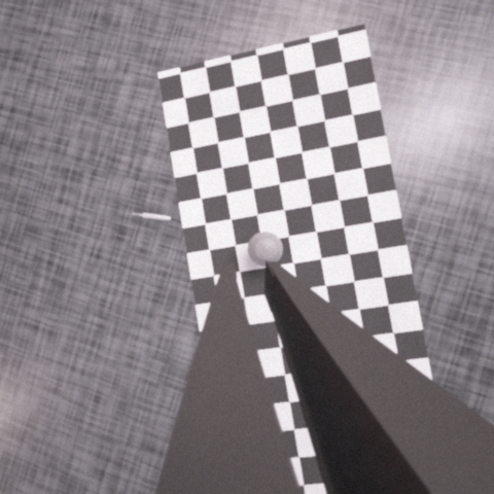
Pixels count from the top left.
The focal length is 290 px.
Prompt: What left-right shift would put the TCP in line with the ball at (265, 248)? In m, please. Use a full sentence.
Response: The left-right offset of the ball at (265, 248) with respect to the end effector is 0.044 m right.

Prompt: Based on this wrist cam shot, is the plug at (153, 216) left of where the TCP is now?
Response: Yes

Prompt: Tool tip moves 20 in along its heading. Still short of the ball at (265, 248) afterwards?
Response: No

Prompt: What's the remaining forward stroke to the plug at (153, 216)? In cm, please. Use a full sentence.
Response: Projected onto the approach axis, the distance from the fingertips to the plug at (153, 216) comes to 23.4 cm.

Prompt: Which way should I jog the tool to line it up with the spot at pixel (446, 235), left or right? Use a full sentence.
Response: To reach the spot at pixel (446, 235), the hand has to go right.

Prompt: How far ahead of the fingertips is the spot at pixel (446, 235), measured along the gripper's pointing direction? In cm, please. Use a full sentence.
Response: The along-axis distance from the fingertips to the spot at pixel (446, 235) works out to 19.3 cm.

